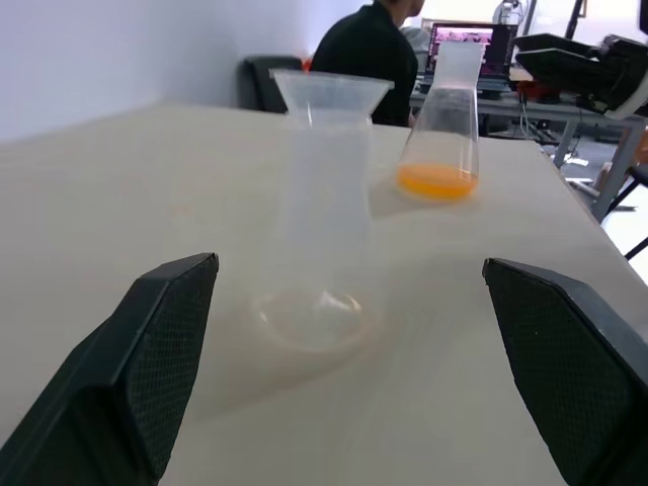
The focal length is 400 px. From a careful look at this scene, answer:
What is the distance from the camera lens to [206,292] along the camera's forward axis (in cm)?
9.2

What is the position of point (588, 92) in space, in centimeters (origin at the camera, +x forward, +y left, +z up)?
(31.0, -20.8, 12.1)

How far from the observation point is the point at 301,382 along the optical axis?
0.223m

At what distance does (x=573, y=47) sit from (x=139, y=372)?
0.380m

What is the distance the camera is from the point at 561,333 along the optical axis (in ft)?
0.233

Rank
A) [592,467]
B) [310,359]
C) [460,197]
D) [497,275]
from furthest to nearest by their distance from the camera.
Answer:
[460,197], [310,359], [497,275], [592,467]

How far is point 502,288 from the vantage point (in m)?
0.094

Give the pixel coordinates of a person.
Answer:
[370, 46]

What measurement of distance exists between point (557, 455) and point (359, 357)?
0.571 ft

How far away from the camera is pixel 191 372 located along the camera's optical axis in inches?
3.20

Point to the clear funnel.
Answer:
[331,90]

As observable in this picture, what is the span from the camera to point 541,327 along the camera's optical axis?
0.077 meters

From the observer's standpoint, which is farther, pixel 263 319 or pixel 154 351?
pixel 263 319

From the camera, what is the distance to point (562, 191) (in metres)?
0.537

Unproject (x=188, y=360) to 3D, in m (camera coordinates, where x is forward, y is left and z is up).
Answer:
(0.079, 0.027, -0.023)

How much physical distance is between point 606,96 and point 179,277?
1.171 ft

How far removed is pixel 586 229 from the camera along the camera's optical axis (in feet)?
1.459

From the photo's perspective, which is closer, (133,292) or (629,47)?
(133,292)
